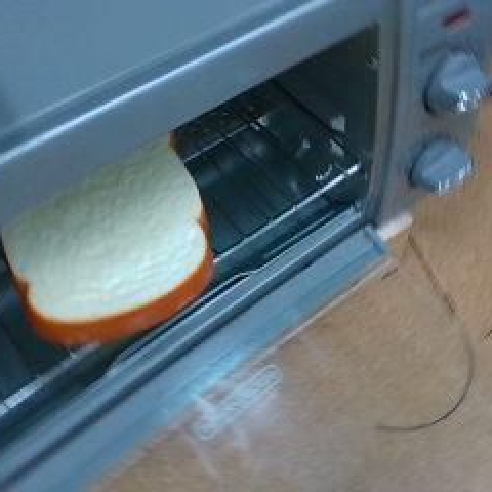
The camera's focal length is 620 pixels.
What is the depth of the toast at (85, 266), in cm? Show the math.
True size: about 9.9 cm
Edges: (22, 298), (203, 208)
Size in the image = sqrt((203 - 22)^2 + (298 - 208)^2) = 202 px
Depth = focal length * true size / size in the image = 620 * 9.9 / 202 = 30.4 cm
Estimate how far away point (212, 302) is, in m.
0.372
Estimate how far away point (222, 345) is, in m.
0.373
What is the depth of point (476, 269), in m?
0.486
